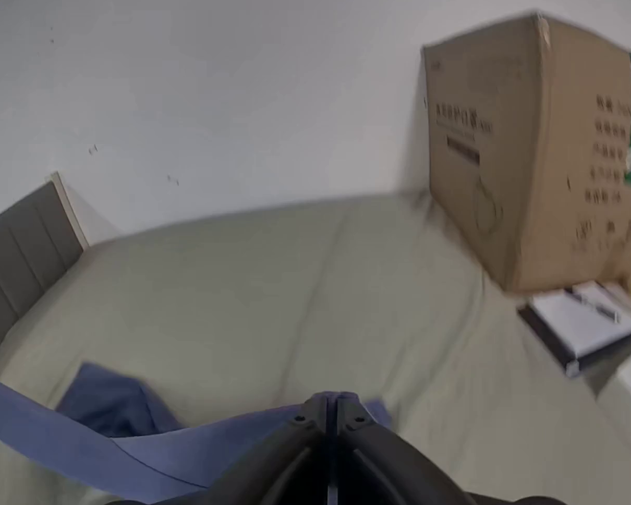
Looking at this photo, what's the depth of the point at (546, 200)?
15.3 inches
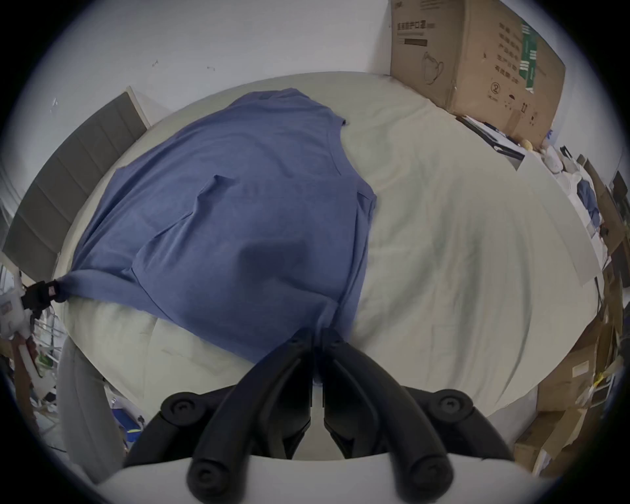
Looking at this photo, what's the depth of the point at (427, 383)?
3.7 inches
